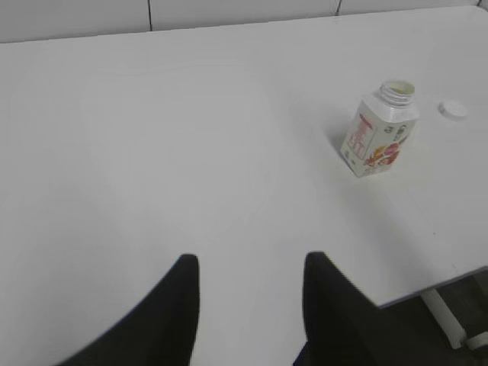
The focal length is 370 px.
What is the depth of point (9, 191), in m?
0.432
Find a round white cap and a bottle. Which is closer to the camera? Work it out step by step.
Round white cap: pixel (451, 110), depth ~ 61.1 cm
Bottle: pixel (386, 116), depth ~ 43.3 cm
Compare the depths: 43.3 < 61.1
Closer: bottle
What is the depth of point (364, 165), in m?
0.482
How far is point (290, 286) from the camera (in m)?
0.385
